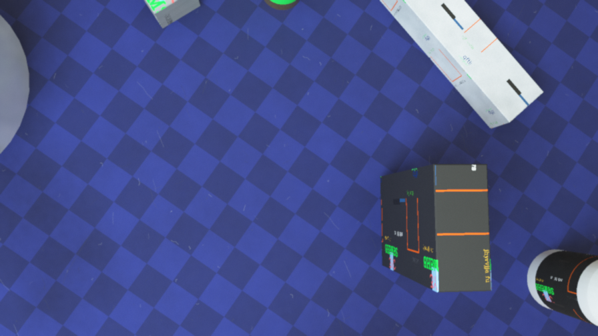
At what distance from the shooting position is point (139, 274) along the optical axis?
1.588 feet

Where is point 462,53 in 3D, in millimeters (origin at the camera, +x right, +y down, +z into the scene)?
(152, -107, 480)

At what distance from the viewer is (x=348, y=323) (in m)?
0.496

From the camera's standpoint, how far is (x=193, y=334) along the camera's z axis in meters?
0.484

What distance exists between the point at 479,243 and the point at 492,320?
19.6 centimetres

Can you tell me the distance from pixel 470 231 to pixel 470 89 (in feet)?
0.637

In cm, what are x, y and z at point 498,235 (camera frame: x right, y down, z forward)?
(19.8, 6.7, 51.3)

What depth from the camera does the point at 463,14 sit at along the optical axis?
0.483 metres

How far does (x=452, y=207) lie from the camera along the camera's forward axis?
1.150 ft

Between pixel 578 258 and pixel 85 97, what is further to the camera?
pixel 85 97

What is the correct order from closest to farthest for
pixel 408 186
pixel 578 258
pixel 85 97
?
pixel 408 186 → pixel 578 258 → pixel 85 97

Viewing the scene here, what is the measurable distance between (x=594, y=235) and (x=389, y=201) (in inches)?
8.80

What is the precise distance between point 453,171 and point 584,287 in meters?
0.175

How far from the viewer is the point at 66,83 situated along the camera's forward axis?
1.612ft

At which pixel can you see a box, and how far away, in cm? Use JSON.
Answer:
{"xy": [438, 226], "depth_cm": 34.9}

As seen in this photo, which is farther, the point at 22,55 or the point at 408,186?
the point at 22,55

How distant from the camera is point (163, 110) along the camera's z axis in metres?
0.496

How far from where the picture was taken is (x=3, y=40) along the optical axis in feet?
1.465
